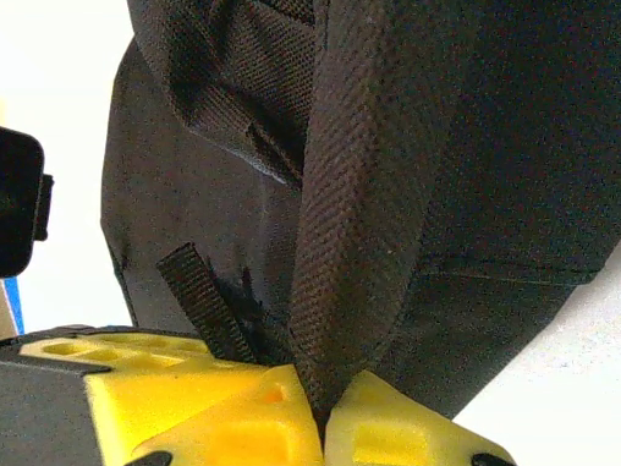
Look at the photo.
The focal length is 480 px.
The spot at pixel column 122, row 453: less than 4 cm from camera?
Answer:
No
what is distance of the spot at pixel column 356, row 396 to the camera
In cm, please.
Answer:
Roughly 8.1 cm
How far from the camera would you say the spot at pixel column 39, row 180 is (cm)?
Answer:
Roughly 14.9 cm
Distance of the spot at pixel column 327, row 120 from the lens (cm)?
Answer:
Roughly 7.0 cm
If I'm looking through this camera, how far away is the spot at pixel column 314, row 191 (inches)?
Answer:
Roughly 3.0 in
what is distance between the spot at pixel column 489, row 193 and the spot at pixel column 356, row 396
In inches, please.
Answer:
Roughly 2.2 in
